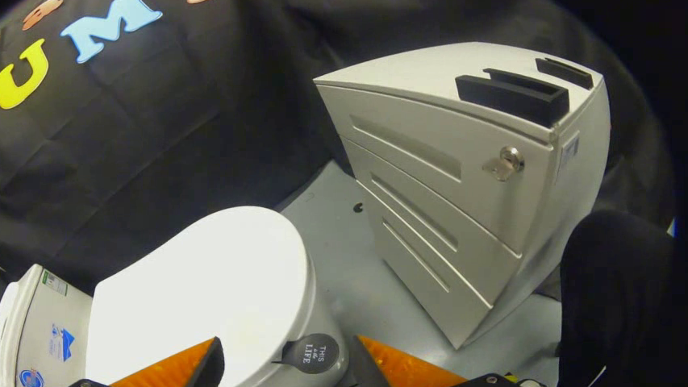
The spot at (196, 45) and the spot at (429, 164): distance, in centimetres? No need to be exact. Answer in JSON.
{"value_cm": 98}
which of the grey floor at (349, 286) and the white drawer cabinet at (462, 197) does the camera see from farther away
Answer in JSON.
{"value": "grey floor"}
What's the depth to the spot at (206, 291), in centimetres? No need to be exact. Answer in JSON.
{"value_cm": 27}
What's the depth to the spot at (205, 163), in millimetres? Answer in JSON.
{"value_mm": 915}
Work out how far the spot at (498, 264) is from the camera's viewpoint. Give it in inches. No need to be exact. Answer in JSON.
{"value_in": 9}
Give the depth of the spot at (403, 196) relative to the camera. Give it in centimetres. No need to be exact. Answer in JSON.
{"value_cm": 38}
